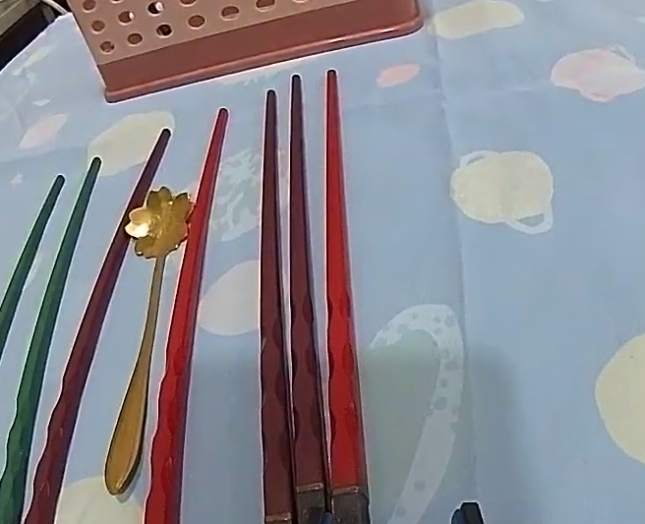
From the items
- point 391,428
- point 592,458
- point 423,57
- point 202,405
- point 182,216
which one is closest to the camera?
point 592,458

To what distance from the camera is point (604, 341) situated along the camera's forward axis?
0.463 ft

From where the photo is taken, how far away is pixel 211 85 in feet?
1.01

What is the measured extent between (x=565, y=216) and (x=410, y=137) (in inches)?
2.80

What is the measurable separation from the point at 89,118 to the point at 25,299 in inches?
5.52

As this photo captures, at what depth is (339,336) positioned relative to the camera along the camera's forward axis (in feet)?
0.54

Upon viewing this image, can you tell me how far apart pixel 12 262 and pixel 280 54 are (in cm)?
16.7

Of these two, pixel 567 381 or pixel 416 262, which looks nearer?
pixel 567 381

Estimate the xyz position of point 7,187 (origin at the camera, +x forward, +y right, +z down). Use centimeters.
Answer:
(30.7, -17.5, -4.8)

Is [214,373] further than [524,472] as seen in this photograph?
Yes

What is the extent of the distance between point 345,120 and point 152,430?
14.4 centimetres

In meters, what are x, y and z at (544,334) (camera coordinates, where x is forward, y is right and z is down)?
(0.148, 0.056, 0.018)

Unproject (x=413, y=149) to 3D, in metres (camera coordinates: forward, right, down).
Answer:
(0.217, 0.032, -0.041)

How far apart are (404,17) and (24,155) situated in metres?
0.22

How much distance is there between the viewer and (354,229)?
195 mm

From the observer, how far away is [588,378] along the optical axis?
135mm

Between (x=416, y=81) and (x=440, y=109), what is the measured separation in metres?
0.03

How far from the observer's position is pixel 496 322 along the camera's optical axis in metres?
0.15

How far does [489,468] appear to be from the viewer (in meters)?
0.13

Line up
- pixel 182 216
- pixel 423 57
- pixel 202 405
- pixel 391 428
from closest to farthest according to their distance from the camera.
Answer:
pixel 391 428
pixel 202 405
pixel 182 216
pixel 423 57

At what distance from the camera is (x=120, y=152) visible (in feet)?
0.93

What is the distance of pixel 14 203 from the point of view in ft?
0.95
